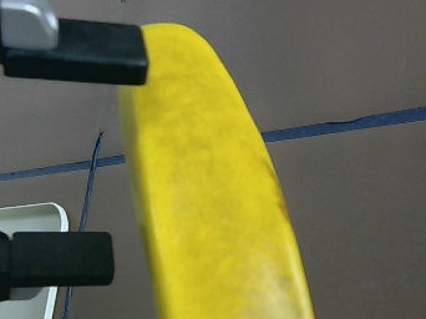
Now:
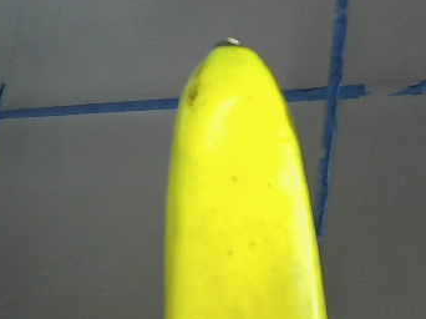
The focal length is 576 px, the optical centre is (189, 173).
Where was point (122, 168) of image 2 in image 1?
hidden
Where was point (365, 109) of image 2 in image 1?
out of view
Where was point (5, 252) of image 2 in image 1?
[110, 301]
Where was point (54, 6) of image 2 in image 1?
hidden
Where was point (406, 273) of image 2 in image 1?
out of view
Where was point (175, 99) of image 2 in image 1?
[293, 128]
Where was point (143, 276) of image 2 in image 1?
hidden
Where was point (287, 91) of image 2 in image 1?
out of view
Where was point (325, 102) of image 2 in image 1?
out of view
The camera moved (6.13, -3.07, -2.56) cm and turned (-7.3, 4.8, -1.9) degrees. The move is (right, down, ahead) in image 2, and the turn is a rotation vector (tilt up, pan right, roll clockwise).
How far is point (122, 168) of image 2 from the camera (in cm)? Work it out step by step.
Match in image 1: hidden, so can't triangulate
Estimated depth ≈ 51.5 cm
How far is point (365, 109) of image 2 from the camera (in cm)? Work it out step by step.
Match in image 1: out of view, so can't triangulate
Estimated depth ≈ 39.4 cm
